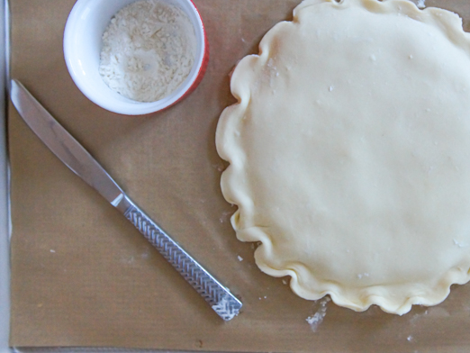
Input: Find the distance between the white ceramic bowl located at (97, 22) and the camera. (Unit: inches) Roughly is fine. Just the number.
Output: 14
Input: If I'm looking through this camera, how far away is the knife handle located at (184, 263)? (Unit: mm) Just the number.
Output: 372
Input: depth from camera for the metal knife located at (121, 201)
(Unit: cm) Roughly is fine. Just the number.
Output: 37
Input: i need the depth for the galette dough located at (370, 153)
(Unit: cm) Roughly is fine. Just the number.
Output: 36
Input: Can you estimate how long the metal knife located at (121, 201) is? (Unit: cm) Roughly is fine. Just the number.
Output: 22
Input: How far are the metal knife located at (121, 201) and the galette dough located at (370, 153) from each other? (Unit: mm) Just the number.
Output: 175
